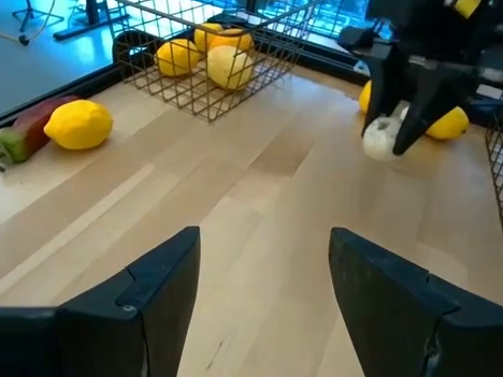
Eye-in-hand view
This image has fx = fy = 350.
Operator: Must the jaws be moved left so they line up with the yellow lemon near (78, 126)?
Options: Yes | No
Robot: Yes
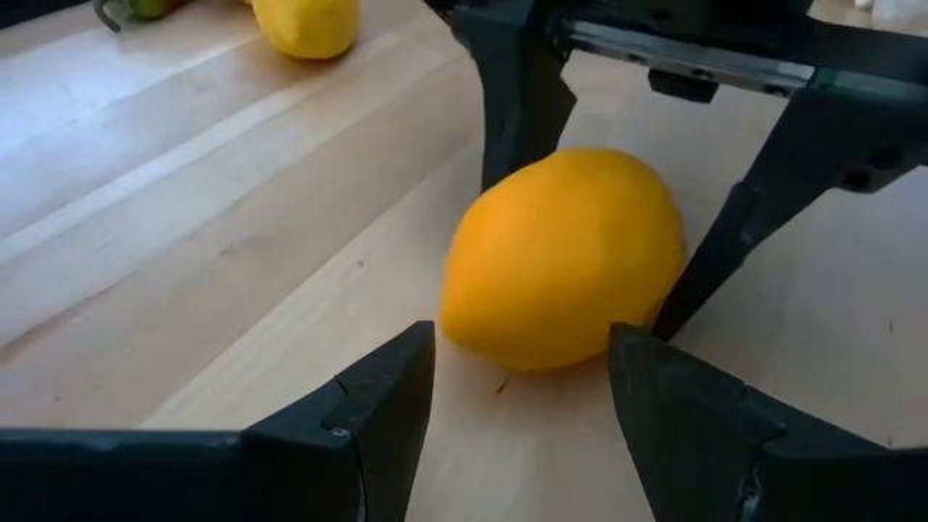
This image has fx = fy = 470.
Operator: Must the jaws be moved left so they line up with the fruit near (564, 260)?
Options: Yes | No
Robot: No
